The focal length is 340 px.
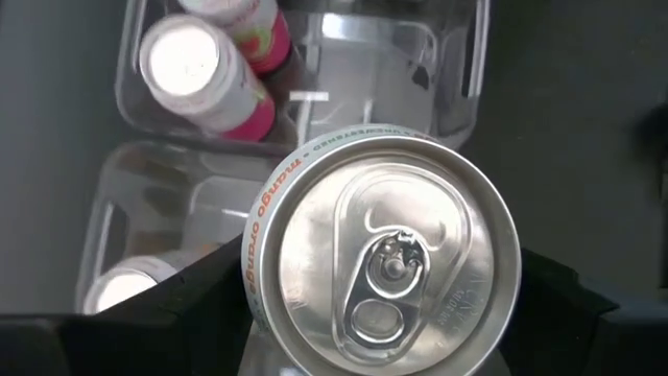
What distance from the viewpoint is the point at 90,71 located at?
0.359 metres

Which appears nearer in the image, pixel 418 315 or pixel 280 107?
pixel 418 315

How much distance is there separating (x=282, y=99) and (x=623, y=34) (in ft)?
1.072

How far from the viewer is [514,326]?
0.080 meters

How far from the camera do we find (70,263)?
34.1cm

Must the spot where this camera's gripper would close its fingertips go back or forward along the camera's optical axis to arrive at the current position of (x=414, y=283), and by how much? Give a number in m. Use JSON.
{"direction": "back", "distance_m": 0.036}

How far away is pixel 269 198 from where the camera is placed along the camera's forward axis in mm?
74

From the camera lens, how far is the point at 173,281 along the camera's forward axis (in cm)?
7.1

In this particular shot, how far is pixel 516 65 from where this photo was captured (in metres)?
0.319

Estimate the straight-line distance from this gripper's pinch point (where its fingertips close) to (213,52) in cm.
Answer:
17.4

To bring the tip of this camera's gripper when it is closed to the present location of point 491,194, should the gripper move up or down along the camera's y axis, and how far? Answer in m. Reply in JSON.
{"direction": "up", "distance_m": 0.018}

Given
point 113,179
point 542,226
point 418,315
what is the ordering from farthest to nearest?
point 113,179
point 542,226
point 418,315

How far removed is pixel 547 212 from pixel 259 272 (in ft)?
1.031

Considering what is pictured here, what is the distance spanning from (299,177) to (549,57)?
1.133 feet

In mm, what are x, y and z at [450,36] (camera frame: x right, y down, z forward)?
(111, -151, 327)

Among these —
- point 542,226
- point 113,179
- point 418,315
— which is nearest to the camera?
point 418,315

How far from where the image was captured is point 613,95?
30.9 cm

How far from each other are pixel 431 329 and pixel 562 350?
0.98 inches

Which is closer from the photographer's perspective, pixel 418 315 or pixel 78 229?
pixel 418 315

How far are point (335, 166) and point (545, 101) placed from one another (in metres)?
0.319

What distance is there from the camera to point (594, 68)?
1.027 ft

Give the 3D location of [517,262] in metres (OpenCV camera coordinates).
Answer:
(0.041, 0.016, 0.076)

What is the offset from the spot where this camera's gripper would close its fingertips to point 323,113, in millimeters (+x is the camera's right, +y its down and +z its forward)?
(-23, -95, 219)

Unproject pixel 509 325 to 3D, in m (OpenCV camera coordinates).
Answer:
(0.042, 0.032, 0.081)

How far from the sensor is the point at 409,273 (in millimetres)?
74

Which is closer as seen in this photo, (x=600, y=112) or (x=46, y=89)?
(x=600, y=112)
